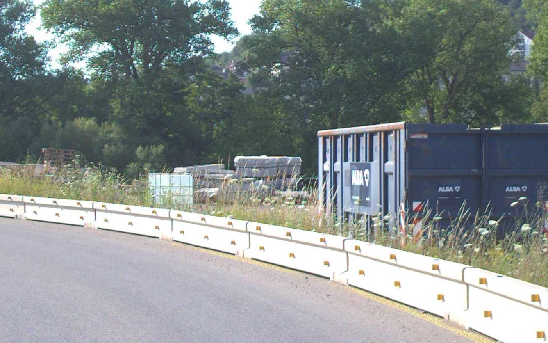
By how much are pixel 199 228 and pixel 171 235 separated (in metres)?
1.36

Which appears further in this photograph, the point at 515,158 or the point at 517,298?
the point at 515,158

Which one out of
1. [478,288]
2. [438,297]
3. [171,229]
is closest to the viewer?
[478,288]

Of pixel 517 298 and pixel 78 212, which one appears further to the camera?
pixel 78 212

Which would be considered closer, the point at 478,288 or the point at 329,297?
the point at 478,288

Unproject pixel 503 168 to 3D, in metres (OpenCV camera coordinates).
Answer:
(3.56, -0.05, 21.75)

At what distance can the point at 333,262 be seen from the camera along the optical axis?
54.5 ft

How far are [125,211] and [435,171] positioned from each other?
7242mm

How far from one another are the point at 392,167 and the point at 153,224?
4715 millimetres

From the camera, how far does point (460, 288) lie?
12.7 meters

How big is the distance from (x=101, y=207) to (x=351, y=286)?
40.9 feet

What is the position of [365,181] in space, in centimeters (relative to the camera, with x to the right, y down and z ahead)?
(163, 18, 2501)

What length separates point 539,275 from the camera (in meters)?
12.4

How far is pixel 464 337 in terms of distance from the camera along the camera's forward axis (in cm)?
1166

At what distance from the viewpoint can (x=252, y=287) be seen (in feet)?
51.9

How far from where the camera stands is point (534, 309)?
34.8 feet

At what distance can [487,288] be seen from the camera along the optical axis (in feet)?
38.7

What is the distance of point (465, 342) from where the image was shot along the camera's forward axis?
1127 cm

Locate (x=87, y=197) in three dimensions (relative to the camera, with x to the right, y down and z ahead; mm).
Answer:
(-3818, 541, 28802)

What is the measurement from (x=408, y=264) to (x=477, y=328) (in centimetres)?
237

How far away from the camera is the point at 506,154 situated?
71.7 feet

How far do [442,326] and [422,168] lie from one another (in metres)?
9.41

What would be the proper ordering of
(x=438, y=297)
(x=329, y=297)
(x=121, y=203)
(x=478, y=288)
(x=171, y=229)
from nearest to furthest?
(x=478, y=288), (x=438, y=297), (x=329, y=297), (x=171, y=229), (x=121, y=203)
